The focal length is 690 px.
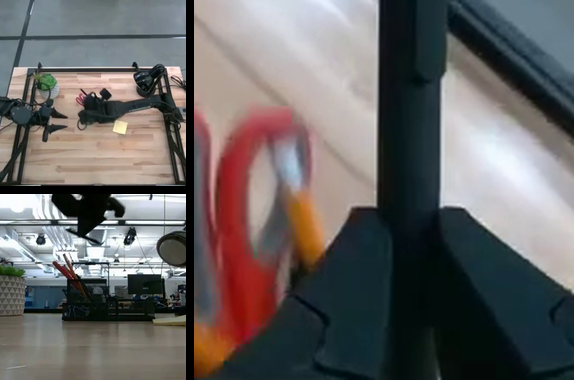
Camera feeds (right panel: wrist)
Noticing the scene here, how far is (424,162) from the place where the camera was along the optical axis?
107 millimetres

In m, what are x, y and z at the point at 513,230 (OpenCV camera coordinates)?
(0.075, 0.023, 0.410)

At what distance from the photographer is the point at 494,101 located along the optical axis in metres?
0.455

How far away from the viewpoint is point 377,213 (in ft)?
0.340

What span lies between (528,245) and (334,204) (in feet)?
0.385

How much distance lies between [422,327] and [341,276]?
29 mm

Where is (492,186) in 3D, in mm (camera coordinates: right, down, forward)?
(64, -3, 420)

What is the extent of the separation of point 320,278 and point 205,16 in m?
0.351

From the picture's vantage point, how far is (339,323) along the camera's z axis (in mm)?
70

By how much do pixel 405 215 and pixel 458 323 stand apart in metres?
0.025

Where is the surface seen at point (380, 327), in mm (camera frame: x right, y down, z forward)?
(-1, 13, 70)

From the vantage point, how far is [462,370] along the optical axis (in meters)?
0.085

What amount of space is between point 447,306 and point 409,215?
0.020 metres

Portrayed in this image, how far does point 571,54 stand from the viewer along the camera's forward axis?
1810 mm

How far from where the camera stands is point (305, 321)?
0.070 m

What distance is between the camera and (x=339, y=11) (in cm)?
44.0

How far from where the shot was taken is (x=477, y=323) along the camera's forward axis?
0.078 metres
